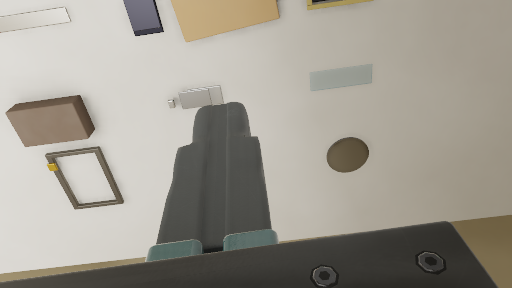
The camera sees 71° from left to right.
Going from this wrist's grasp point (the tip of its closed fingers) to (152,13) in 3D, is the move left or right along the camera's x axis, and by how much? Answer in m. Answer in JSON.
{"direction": "left", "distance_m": 0.120}

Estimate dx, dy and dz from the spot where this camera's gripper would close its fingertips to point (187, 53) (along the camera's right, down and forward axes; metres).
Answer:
(-0.082, -0.121, 0.344)

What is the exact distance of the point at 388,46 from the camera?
499 mm

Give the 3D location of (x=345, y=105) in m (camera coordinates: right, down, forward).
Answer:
(0.137, -0.059, 0.547)

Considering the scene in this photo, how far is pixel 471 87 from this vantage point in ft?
1.76

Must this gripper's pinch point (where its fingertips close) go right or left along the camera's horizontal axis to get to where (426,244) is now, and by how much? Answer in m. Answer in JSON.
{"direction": "right", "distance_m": 0.043}

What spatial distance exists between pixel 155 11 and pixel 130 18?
0.03m

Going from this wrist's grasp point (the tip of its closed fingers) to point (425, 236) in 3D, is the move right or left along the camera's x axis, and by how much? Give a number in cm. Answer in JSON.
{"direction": "right", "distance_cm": 4.3}

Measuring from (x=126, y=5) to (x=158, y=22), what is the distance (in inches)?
1.69

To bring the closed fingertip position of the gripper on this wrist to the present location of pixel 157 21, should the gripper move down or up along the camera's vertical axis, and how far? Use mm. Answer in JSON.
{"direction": "up", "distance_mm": 154}

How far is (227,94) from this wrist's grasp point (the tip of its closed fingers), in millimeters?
386

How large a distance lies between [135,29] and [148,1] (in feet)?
0.14

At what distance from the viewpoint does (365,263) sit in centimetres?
6.1

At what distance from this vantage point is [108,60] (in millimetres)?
499

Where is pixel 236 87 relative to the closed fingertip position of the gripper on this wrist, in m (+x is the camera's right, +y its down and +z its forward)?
(-0.016, -0.078, 0.374)

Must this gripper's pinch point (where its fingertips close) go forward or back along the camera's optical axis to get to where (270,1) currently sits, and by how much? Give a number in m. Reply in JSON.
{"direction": "forward", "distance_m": 0.302}

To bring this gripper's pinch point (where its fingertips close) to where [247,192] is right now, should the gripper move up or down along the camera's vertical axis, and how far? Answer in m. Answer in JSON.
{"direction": "down", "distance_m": 0.018}

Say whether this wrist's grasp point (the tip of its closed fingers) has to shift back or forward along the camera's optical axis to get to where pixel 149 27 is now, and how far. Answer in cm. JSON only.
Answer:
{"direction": "forward", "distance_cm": 31.7}

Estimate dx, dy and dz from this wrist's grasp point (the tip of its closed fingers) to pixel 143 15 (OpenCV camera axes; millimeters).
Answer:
(-132, -161, 309)

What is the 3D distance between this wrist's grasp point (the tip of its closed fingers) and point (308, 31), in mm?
373
